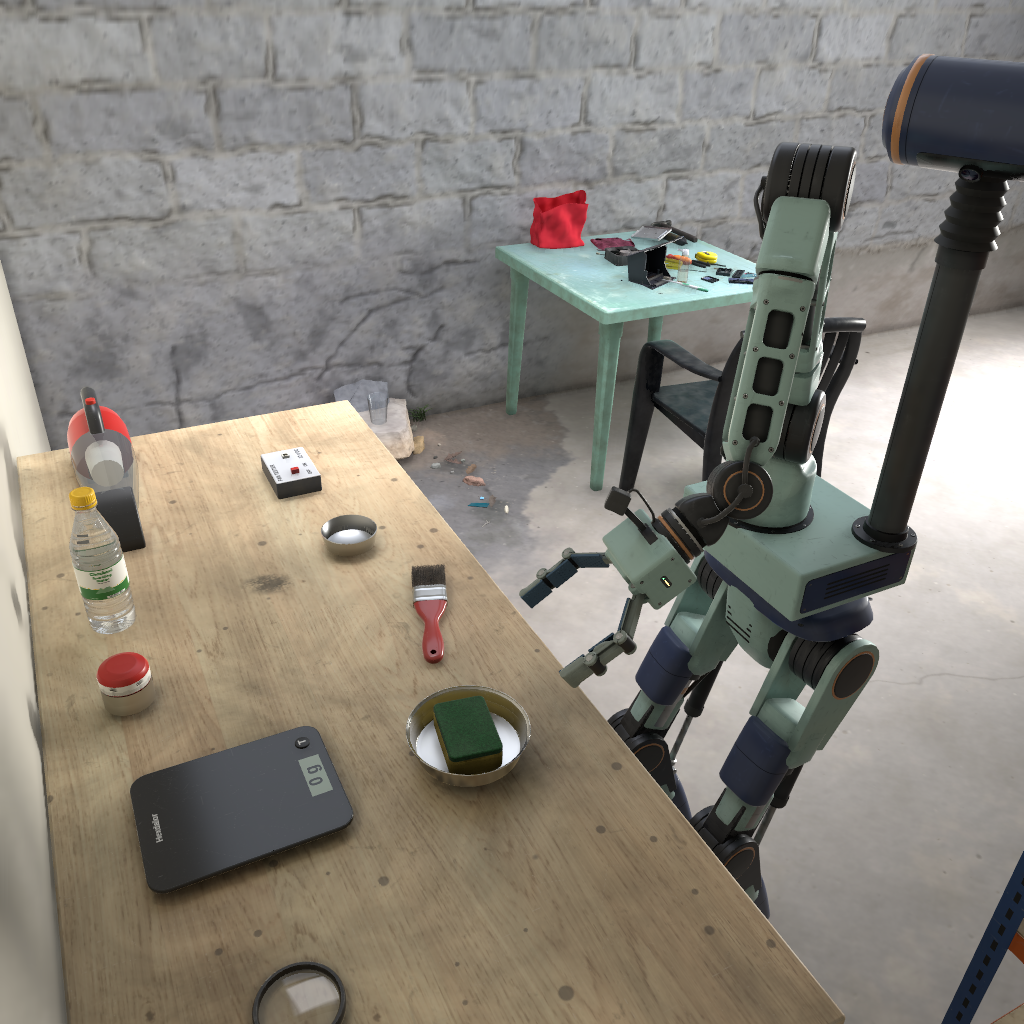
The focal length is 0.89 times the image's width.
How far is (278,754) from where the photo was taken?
43.15 inches

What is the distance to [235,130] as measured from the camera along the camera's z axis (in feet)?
10.23

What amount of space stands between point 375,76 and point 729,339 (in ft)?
7.08

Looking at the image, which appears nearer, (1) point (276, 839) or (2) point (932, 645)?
(1) point (276, 839)

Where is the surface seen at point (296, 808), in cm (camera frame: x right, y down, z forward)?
(-24.0, 33.1, 102.9)

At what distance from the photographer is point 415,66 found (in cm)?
328.3

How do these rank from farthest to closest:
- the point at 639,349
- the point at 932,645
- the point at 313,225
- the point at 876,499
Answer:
the point at 639,349 > the point at 313,225 > the point at 932,645 > the point at 876,499

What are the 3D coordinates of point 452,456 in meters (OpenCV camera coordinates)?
(-0.238, -0.222, 3.684)

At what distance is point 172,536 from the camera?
1522 mm

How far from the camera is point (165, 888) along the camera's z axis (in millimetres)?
938

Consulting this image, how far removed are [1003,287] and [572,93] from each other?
315.5 centimetres

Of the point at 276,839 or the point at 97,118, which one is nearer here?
the point at 276,839

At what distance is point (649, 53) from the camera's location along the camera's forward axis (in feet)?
12.01

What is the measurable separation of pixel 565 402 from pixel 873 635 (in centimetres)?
183.3

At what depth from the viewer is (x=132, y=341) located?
329.7 cm

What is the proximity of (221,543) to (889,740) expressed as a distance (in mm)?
1803

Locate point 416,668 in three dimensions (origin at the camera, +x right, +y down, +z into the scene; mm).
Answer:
(-130, 214, 1259)

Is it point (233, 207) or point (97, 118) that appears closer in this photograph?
point (97, 118)

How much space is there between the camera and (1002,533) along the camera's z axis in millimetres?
3297

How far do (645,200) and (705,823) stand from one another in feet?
10.09

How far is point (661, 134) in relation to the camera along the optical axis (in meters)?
3.85

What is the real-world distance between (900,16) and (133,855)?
15.030 ft

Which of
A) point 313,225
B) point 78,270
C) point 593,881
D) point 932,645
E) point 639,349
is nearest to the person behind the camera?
point 593,881
